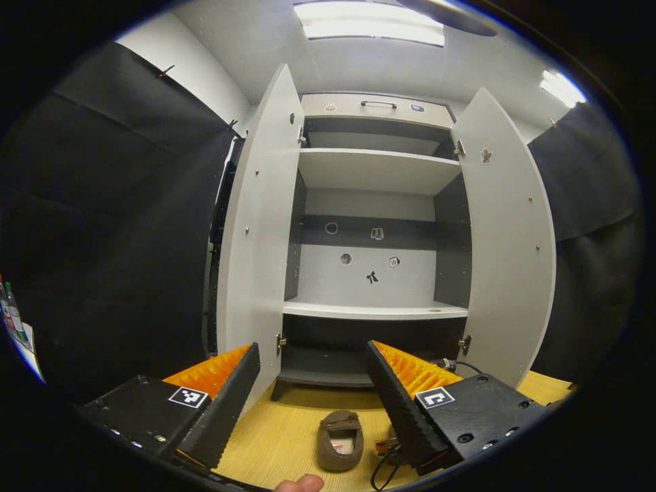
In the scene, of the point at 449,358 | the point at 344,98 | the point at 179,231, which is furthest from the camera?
the point at 179,231

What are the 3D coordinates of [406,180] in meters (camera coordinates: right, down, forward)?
(0.280, -0.262, 0.702)

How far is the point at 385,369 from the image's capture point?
0.344ft

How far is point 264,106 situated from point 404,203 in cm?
65.7

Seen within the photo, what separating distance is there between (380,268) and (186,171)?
1.03m

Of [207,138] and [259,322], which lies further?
[207,138]

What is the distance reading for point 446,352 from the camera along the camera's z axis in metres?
0.52

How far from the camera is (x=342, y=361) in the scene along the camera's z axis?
0.55m

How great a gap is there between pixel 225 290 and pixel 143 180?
0.80 m

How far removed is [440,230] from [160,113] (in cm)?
131.7

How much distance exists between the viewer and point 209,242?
42.16 inches

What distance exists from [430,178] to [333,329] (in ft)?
2.20

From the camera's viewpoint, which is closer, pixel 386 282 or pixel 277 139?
pixel 277 139

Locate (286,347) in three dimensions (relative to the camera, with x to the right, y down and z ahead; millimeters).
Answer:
(-127, 367, 617)

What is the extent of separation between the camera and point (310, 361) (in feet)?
1.74

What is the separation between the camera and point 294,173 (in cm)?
55.3

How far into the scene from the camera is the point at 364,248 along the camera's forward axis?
2.655 feet

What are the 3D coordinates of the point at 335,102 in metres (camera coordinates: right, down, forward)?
(0.037, -0.574, 0.612)

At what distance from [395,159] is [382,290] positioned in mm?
519

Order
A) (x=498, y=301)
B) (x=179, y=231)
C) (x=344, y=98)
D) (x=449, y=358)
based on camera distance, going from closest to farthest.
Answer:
(x=498, y=301) → (x=449, y=358) → (x=344, y=98) → (x=179, y=231)

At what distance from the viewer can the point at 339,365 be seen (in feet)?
1.70

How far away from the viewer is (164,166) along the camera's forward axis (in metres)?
0.71
